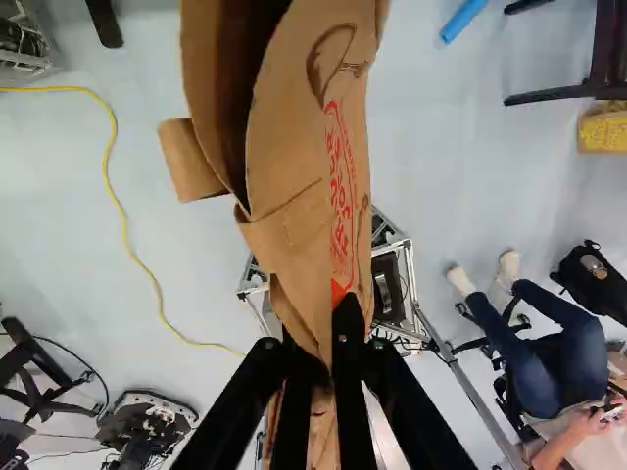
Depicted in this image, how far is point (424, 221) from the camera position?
4.371ft

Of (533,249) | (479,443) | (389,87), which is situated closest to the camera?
(389,87)

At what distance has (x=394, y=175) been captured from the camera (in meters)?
1.193

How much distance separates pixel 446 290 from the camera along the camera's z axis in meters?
1.569

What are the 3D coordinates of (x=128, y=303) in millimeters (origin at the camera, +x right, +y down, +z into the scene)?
(-1069, 325, 1277)

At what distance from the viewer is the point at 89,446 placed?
5.803 ft

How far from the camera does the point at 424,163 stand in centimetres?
118.2

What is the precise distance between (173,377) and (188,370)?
0.122 meters

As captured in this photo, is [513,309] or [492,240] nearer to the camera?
[492,240]

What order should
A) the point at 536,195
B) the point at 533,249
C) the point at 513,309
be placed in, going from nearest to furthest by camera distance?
the point at 536,195 → the point at 533,249 → the point at 513,309

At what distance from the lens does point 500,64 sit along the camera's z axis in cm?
102.4

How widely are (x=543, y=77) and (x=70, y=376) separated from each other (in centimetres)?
317.3

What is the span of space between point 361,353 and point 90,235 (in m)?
1.485

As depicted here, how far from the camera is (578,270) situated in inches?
57.69

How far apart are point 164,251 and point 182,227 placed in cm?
16.9

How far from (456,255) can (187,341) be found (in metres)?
1.760

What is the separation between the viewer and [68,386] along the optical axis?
4.558ft

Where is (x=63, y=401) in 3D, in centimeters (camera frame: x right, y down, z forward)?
(-173.0, 105.4, 147.4)

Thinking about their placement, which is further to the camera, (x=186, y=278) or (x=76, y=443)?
(x=76, y=443)

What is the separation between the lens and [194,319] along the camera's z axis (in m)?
1.391

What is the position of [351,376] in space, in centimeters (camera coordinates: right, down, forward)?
(1.3, 6.0, 10.7)

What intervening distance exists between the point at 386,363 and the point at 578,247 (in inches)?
87.14

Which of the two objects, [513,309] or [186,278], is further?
[513,309]
